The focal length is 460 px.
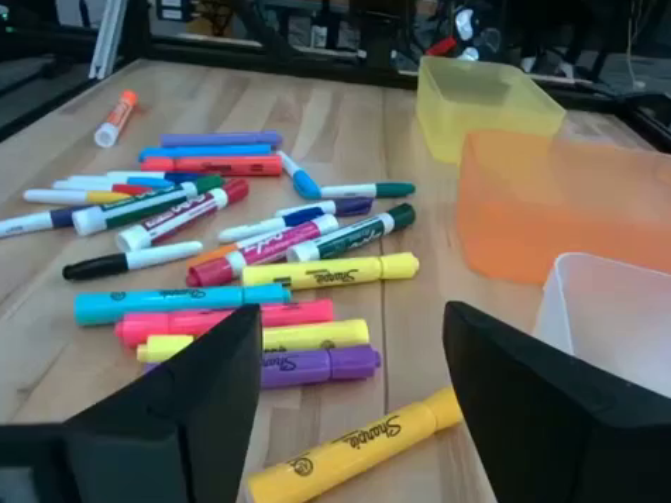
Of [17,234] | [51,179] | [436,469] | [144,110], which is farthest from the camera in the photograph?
[144,110]

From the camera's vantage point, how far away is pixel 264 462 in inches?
8.20

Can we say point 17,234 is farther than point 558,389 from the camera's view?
Yes

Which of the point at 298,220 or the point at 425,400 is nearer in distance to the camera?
the point at 425,400

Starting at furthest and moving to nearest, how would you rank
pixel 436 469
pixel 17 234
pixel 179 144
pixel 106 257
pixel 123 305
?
pixel 179 144
pixel 17 234
pixel 106 257
pixel 123 305
pixel 436 469

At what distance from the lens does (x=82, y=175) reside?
0.390 metres

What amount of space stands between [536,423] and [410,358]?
19.9cm

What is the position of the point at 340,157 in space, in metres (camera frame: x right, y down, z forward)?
(0.005, -0.098, 0.476)

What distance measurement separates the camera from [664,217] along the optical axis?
15.52 inches

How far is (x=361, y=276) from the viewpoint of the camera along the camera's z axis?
1.022ft

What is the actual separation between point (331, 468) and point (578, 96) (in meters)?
0.693

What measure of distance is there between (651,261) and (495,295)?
0.355 ft

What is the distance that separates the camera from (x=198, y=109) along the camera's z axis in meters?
0.542

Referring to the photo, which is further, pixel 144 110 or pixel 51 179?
pixel 144 110

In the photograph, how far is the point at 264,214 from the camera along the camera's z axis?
1.225 ft

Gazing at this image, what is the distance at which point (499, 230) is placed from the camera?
317mm

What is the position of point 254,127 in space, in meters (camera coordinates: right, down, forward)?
(-0.092, -0.140, 0.513)

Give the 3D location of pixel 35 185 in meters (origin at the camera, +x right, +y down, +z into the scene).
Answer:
(-0.250, -0.055, 0.369)

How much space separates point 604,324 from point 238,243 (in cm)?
23.2

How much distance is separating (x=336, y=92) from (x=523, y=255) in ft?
1.344

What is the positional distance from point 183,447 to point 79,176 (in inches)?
14.96

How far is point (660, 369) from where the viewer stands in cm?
27.3

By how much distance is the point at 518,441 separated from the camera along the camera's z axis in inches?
3.08
